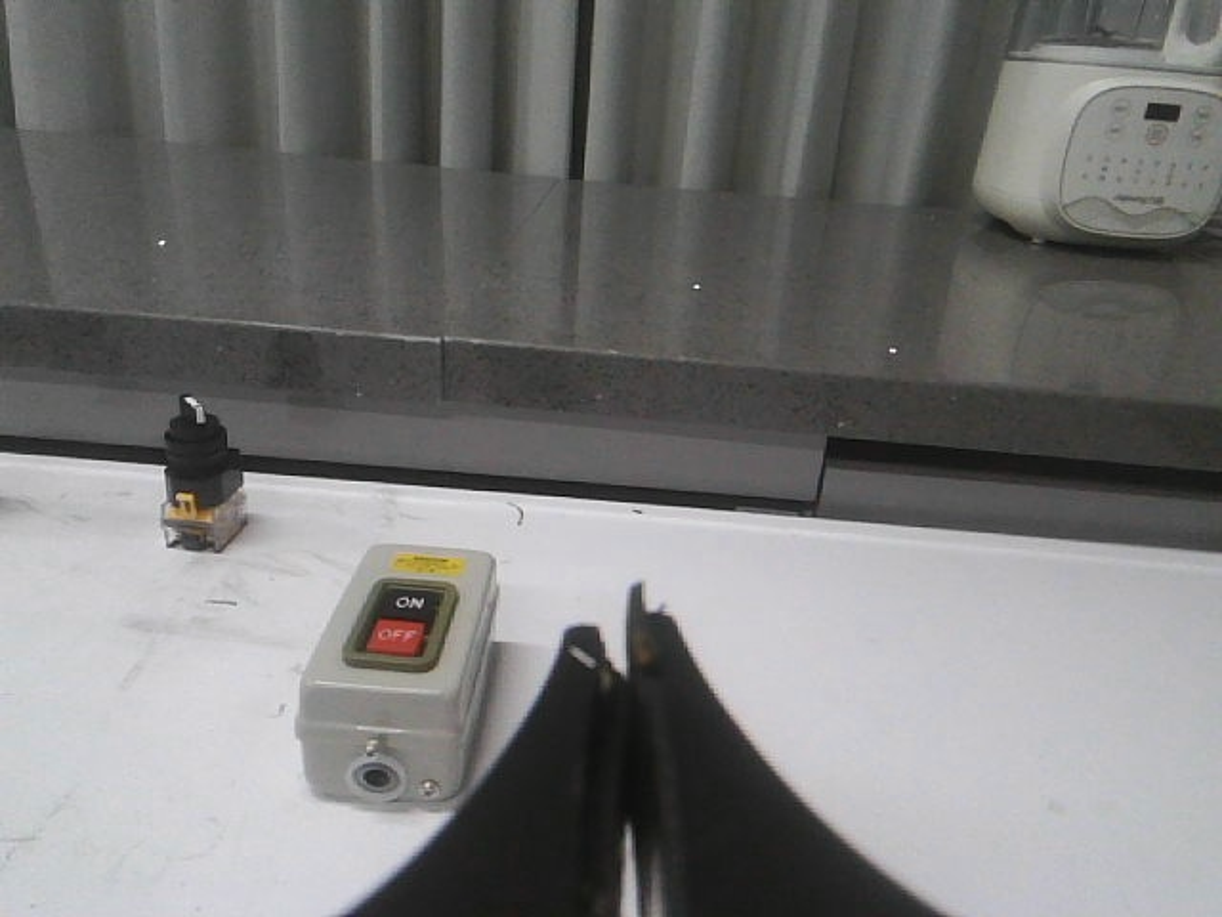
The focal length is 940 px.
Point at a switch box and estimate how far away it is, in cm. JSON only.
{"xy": [396, 673], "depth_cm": 32.5}
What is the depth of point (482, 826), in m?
0.072
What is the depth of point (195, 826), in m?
0.322
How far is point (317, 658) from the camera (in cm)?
33.1
